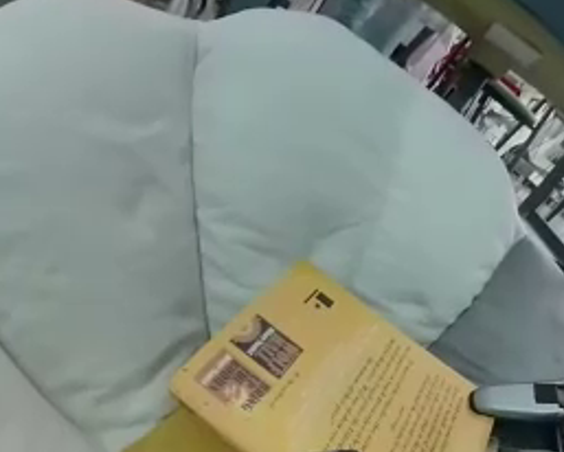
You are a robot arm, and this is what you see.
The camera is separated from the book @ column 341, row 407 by 22.6 cm.
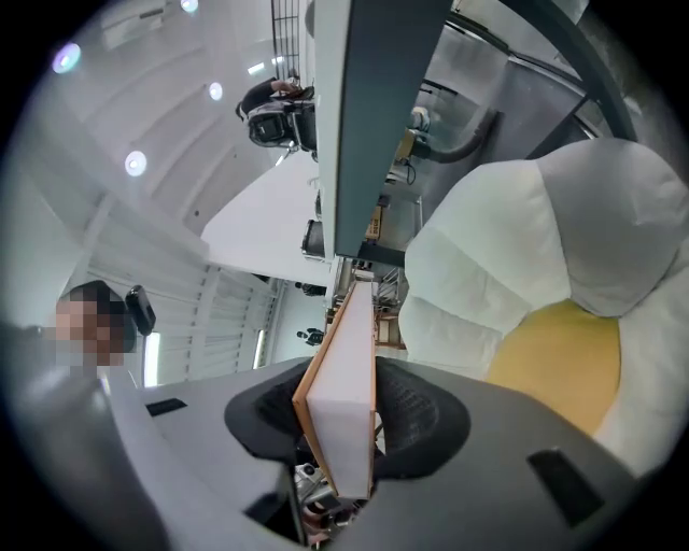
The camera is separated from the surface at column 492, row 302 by 34.1 cm.
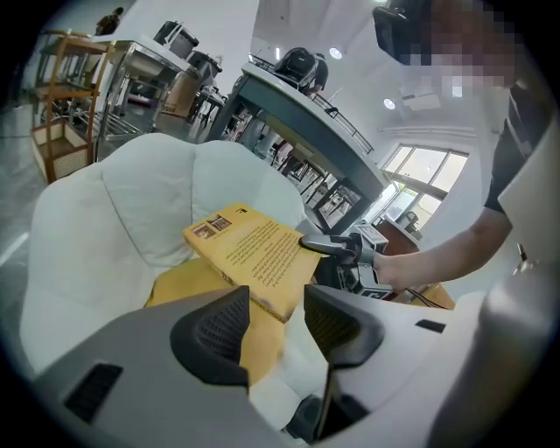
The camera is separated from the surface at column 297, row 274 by 19.6 cm.
